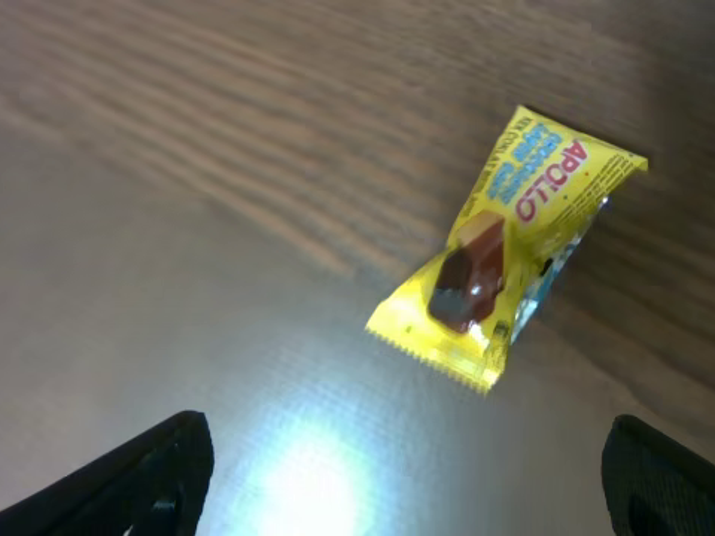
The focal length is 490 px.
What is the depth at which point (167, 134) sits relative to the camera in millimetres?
242

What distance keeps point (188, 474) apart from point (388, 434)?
0.130 metres

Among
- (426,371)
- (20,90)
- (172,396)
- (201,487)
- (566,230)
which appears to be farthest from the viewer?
(20,90)

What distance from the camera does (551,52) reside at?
203mm

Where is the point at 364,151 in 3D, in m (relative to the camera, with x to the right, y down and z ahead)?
(0.004, -0.053, 0.219)

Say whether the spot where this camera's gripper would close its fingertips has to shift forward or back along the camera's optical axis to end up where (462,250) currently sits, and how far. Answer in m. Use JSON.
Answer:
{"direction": "forward", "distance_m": 0.088}

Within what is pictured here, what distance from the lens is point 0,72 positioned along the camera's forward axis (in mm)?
267

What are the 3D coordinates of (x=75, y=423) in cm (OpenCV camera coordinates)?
(-13.4, 7.4, 24.3)

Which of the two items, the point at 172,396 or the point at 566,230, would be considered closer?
the point at 566,230

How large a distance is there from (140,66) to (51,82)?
1.95 inches

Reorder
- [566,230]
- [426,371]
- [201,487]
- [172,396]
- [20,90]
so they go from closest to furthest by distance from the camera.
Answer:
1. [201,487]
2. [566,230]
3. [426,371]
4. [172,396]
5. [20,90]

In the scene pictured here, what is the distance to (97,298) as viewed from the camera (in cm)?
24.4

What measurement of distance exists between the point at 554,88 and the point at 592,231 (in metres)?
0.064

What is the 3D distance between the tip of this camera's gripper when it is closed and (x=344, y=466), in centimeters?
12.8

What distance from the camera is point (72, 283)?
24.8 cm

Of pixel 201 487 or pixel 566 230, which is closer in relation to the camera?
pixel 201 487

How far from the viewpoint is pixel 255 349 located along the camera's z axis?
0.224m

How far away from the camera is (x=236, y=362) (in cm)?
22.6

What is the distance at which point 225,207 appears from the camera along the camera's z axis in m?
0.233

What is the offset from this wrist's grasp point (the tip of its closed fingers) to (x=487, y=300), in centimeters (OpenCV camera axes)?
(4.0, -2.2, 8.0)

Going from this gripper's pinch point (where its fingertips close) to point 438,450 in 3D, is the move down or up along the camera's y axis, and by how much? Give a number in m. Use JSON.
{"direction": "down", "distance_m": 0.044}

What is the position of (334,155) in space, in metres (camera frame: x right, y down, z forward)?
(-0.010, -0.051, 0.222)

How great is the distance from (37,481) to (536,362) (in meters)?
0.241

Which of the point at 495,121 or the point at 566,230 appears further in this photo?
the point at 495,121

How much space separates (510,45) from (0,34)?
0.260 meters

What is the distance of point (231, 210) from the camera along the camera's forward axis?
0.232 meters

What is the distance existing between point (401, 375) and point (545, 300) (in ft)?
0.228
